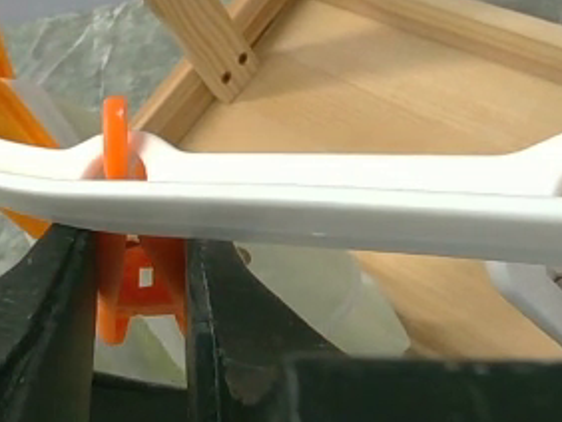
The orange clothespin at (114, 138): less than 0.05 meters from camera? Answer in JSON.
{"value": false}
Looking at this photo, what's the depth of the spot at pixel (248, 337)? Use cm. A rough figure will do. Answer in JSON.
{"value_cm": 9}
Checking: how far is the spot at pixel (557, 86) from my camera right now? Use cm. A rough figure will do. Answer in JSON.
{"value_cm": 57}
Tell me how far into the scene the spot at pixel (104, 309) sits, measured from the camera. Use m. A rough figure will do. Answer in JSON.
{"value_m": 0.14}
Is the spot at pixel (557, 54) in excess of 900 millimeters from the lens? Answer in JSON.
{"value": false}
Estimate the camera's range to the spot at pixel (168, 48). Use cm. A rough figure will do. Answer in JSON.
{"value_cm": 74}
